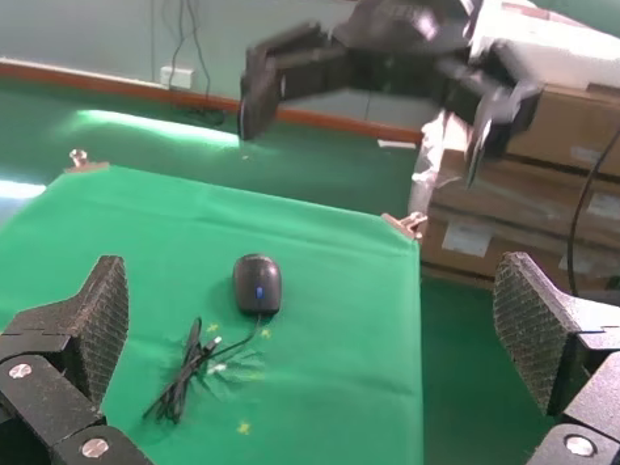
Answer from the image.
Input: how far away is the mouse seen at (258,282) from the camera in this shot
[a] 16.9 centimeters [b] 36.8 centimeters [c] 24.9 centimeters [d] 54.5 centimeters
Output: d
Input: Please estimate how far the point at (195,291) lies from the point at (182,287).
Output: 1.4 centimeters.
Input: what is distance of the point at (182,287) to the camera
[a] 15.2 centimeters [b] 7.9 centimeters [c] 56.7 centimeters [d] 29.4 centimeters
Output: c
